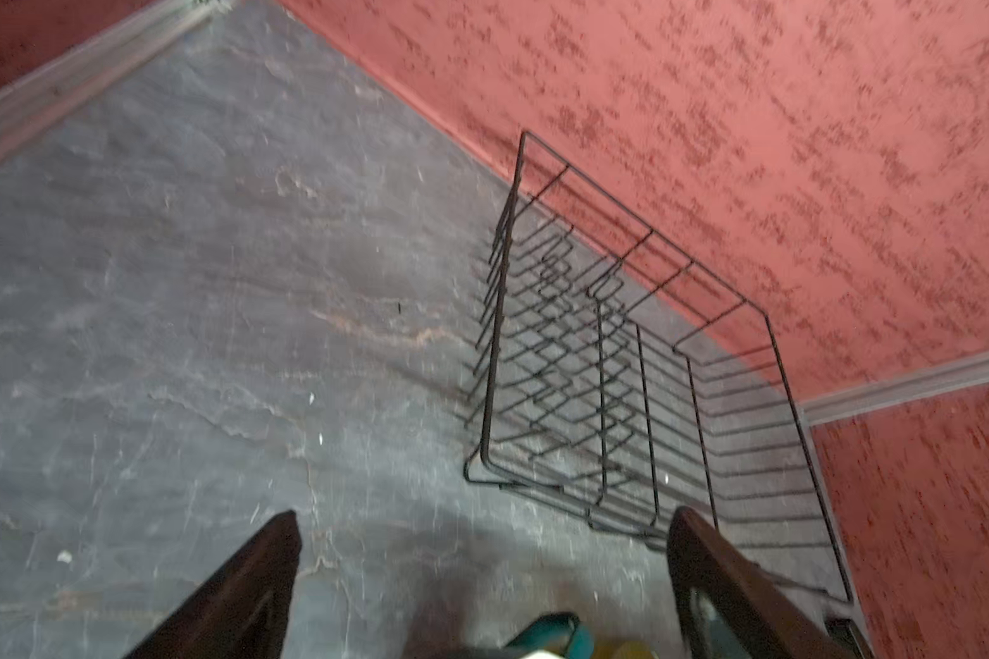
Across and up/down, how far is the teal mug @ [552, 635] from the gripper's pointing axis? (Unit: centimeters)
Go 4.6 cm right and 21.7 cm down.

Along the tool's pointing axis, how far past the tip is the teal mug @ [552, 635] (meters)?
About 0.088 m.

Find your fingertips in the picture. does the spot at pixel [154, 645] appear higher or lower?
In the picture, the spot at pixel [154, 645] appears lower than the fingertips.

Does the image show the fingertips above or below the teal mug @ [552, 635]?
The fingertips appear above the teal mug @ [552, 635] in the image.

